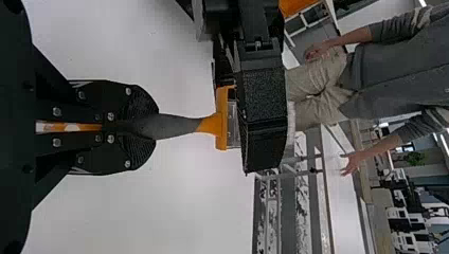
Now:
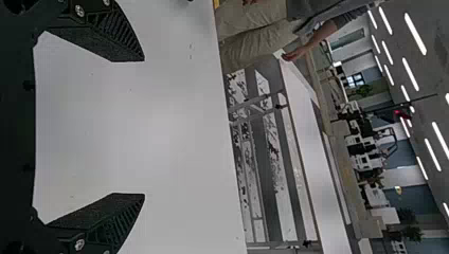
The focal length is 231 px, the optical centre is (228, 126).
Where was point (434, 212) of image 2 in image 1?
out of view
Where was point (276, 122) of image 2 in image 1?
[309, 180]
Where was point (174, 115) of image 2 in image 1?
[192, 197]
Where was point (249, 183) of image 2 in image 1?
[268, 246]
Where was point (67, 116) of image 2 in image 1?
[70, 204]
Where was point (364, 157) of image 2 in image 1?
[410, 236]
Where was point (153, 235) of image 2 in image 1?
out of view
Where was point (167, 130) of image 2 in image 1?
[181, 216]
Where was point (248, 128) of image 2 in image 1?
[277, 184]
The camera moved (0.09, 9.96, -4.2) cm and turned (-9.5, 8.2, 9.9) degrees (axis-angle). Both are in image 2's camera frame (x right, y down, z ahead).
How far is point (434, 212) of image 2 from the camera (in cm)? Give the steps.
Match in image 1: out of view, so can't triangulate
Depth ~ 1009.0 cm
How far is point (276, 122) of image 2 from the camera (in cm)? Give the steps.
Match in image 1: (309, 180)
Lens distortion: small
With the camera's turn undone = (309, 180) rotated by (9.5, -8.2, -9.9) degrees = (277, 129)
Shift in y = 129 - 122 = 7 px, too small to triangulate
Depth ~ 324.8 cm
